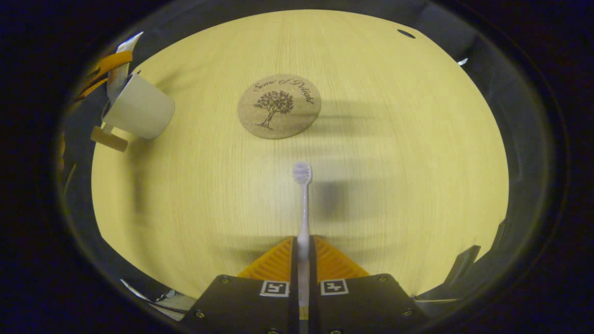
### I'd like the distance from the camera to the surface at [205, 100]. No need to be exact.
7in.

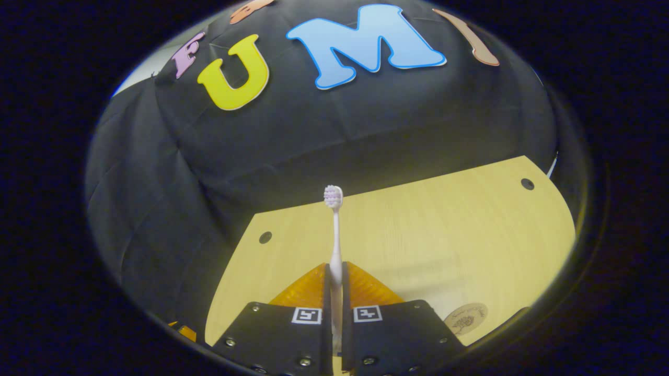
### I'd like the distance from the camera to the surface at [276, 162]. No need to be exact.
22in.

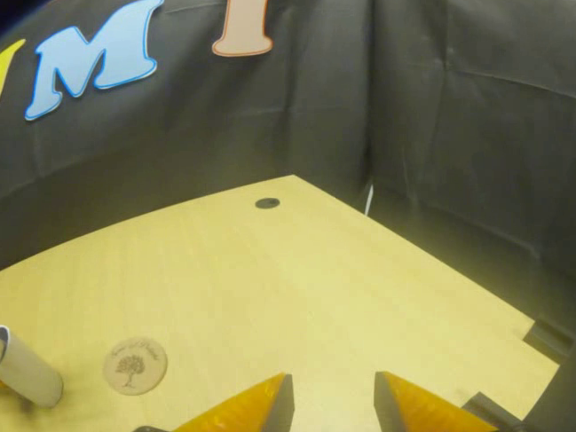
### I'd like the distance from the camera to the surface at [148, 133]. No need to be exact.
22in.

